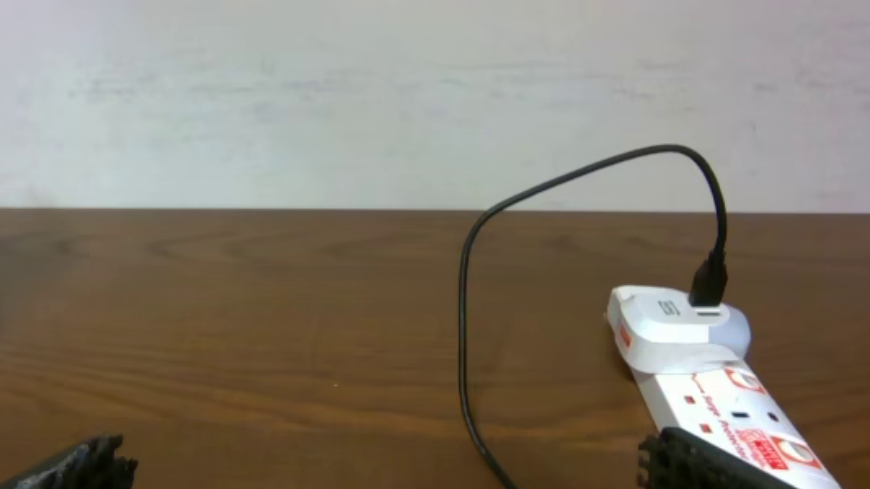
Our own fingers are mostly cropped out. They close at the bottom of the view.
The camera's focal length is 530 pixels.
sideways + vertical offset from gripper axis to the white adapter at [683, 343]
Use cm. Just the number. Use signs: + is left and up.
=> [-18.1, -8.5]
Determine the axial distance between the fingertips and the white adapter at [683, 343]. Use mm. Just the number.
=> 197
